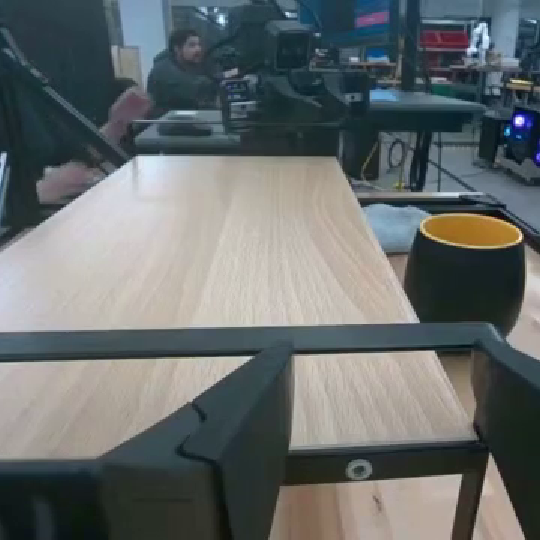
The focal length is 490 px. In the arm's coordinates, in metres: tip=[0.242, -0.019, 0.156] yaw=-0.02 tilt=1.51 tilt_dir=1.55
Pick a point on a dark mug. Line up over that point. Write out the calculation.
Dark mug: pixel (464, 282)
Going straight down, the gripper lands at: (369, 470)
Gap right in the image ≈ 0.098 m
Gap up in the image ≈ 0.263 m
Image right, in the arm's axes = (cos(yaw), sin(yaw)) = (cos(-0.02), sin(-0.02)) = (1.000, -0.020)
Image up, in the arm's axes = (-sin(yaw), cos(yaw)) = (0.020, 1.000)
Move = gap right × image right + gap up × image up = 0.098 × (1.000, -0.020) + 0.263 × (0.020, 1.000) = (0.103, 0.261) m
New position = tip + move = (0.242, -0.019) + (0.103, 0.261) = (0.345, 0.242) m
Distance to move = √(0.103² + 0.261²) = 0.281 m
Lined up to begin with (within 0.02 m)? 0.281 ≥ 0.02, so no
